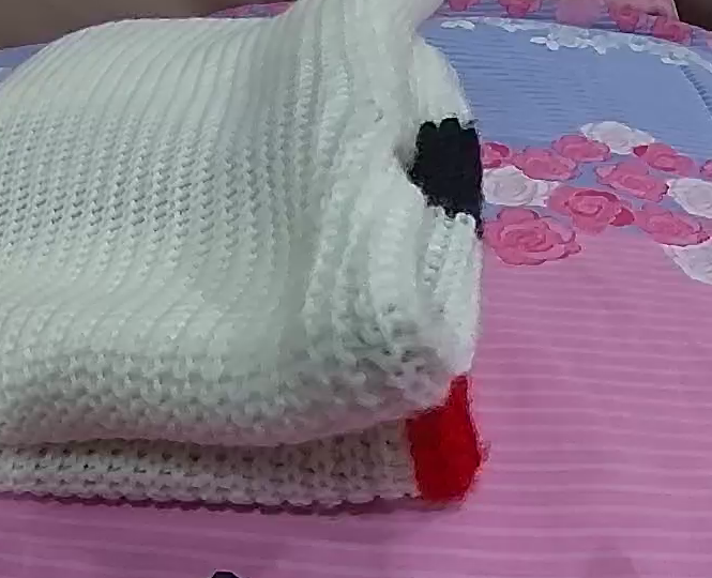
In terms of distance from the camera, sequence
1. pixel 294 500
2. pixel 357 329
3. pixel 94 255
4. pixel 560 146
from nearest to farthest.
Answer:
pixel 357 329 < pixel 294 500 < pixel 94 255 < pixel 560 146

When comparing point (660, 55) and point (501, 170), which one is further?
point (660, 55)

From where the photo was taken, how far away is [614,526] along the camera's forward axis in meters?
0.137

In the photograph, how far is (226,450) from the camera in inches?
5.74

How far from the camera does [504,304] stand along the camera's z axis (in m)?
0.204

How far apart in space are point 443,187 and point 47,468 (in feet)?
0.399

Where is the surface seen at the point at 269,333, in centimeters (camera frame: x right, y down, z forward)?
(-1.7, 0.8, 12.8)

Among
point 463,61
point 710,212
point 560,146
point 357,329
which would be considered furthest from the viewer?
point 463,61

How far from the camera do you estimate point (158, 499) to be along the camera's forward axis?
0.152m

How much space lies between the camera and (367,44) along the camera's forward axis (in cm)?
17.5

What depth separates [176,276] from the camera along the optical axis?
157mm

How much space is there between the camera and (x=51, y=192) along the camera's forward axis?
0.618 ft

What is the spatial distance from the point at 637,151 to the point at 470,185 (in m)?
0.168

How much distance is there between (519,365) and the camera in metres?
0.181

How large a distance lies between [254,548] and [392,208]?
0.269 ft

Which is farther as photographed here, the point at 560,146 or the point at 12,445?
the point at 560,146

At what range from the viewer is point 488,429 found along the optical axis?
163 mm

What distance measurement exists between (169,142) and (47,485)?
99 millimetres

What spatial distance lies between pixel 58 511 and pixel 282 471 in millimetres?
65

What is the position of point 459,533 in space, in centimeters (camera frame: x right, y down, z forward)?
(2.3, 5.5, 14.0)

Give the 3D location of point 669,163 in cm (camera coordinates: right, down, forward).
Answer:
(14.2, -6.3, 27.7)

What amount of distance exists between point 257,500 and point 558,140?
221mm

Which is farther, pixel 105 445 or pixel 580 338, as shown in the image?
pixel 580 338
